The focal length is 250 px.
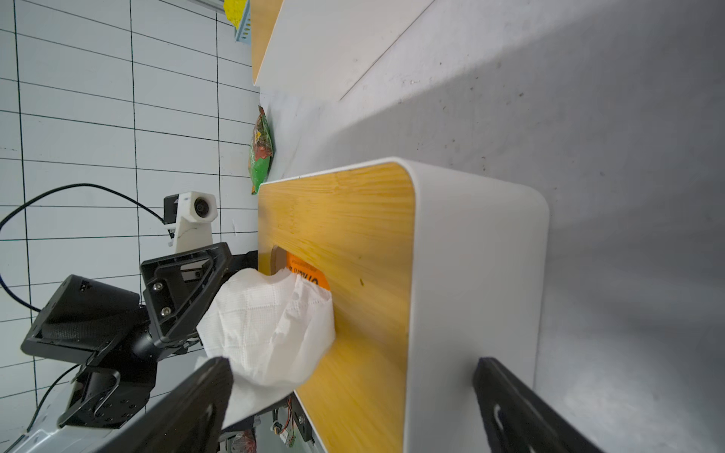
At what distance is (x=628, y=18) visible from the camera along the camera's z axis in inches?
3.97

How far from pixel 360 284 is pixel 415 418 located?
1.71 inches

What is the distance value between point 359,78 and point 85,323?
13.10 inches

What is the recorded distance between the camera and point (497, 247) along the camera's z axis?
97 mm

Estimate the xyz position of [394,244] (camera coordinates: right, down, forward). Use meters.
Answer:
(0.013, 0.005, 0.081)

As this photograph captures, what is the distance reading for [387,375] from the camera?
85 millimetres

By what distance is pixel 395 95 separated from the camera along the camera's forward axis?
0.22 metres

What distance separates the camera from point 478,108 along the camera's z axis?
15.5cm

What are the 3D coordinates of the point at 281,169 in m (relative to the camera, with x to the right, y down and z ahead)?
(-0.144, -0.108, 0.514)

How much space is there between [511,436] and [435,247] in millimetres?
58

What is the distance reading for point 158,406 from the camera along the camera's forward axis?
2.73 inches

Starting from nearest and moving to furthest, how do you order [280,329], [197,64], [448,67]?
[280,329], [448,67], [197,64]

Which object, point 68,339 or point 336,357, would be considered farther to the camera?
point 68,339

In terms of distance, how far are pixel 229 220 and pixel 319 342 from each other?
2.130ft

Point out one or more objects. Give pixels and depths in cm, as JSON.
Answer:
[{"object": "orange pack", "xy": [308, 274], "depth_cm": 14.4}]

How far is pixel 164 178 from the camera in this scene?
602 mm

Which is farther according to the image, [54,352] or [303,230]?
[54,352]

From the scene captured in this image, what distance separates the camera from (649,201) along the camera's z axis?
0.318 ft
